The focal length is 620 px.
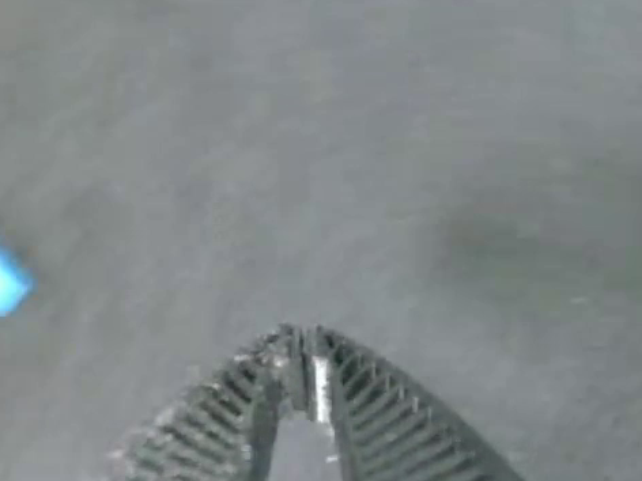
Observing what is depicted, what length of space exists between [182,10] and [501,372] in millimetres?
129

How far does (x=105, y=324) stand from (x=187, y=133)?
58mm

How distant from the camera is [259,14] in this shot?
151mm

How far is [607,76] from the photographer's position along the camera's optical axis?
6.13 inches

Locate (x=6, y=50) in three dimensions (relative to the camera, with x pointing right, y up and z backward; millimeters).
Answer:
(-76, 46, -152)

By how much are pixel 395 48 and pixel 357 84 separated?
0.013 m

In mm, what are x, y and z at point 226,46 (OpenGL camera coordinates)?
(-23, 47, -153)

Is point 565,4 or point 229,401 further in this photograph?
point 565,4

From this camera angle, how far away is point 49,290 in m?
0.169

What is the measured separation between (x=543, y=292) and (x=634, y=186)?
0.037 meters

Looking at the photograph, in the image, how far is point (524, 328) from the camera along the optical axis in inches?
6.83

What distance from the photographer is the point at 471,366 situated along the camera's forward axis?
0.578ft

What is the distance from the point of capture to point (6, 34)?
151mm

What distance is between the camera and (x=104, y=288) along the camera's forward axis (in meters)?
0.169

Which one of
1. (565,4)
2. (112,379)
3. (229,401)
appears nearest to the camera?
(229,401)

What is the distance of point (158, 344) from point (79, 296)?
0.97 inches

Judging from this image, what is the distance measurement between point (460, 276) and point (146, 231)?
0.281 feet

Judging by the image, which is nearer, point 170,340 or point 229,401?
point 229,401

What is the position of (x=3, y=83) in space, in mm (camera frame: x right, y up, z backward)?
(-77, 38, -154)

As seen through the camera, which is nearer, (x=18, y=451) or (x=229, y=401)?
(x=229, y=401)

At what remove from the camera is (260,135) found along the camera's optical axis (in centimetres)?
15.8

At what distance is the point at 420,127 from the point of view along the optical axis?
0.520 ft

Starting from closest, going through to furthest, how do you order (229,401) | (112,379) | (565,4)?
(229,401) → (565,4) → (112,379)
